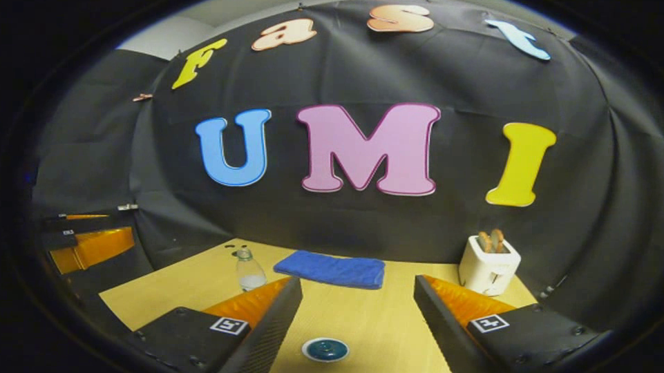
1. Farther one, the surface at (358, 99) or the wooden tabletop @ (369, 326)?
surface at (358, 99)
